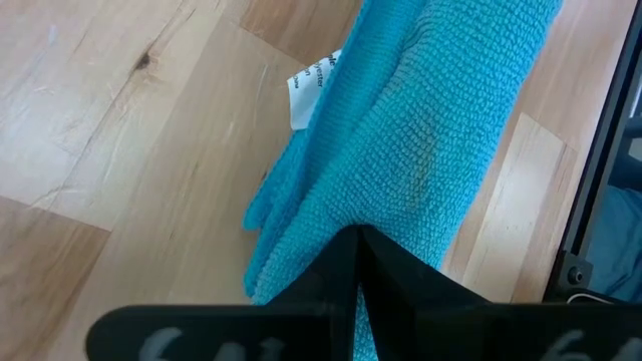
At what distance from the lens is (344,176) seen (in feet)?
0.359

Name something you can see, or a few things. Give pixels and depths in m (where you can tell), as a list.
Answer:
- towel [421, 150]: 0.113 m
- white label [308, 85]

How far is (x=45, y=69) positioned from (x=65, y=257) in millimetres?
68

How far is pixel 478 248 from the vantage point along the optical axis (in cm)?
18.3

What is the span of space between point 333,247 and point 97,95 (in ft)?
0.346

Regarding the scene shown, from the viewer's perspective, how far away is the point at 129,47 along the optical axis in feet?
0.402

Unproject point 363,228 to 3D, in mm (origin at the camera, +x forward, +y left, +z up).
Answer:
(102, -13, -14)

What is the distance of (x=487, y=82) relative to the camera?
0.381 ft

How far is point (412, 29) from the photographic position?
12.2 cm

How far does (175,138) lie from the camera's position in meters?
0.130

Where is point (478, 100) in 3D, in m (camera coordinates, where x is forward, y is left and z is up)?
(0.116, -0.056, 0.030)

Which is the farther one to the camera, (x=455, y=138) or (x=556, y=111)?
(x=556, y=111)

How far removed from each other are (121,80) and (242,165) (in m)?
0.055

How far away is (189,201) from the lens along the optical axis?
0.133 m

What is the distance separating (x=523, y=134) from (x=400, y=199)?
12.4 cm

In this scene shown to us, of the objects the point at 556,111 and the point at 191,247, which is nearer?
the point at 191,247

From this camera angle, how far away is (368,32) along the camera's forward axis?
127 mm
